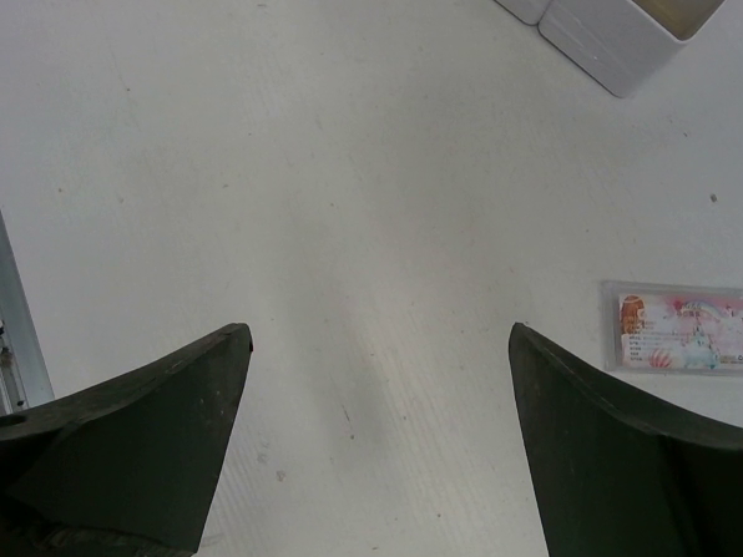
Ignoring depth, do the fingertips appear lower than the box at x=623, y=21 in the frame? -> Yes.
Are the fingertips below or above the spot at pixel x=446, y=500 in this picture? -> Above.
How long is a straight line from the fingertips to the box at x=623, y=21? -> 310 mm.
